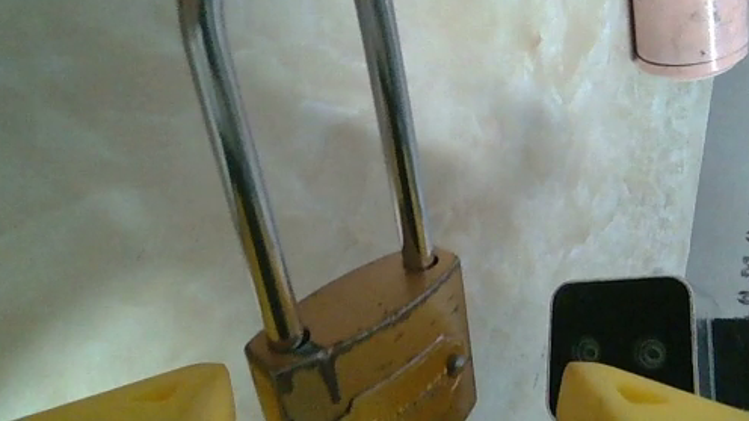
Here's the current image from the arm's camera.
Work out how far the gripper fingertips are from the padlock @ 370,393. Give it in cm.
1.9 centimeters
